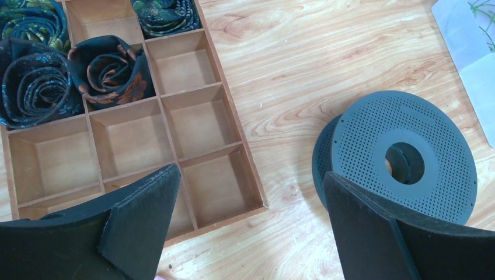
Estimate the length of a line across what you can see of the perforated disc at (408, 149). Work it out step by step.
Real size ≈ 19.5 cm
Edge pixels: (339, 120), (476, 179)
Size in the image = √((476 - 339)² + (179 - 120)²) = 149 px
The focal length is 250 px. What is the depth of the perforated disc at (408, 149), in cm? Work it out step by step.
Distance from the camera = focal length × real size / size in the image = 250 × 19.5 / 149 = 32.7 cm
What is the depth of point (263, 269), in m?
0.322
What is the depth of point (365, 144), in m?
0.313
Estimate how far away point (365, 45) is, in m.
0.438
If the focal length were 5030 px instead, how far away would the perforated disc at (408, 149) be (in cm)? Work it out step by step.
Distance from the camera = focal length × real size / size in the image = 5030 × 19.5 / 149 = 658.3 cm
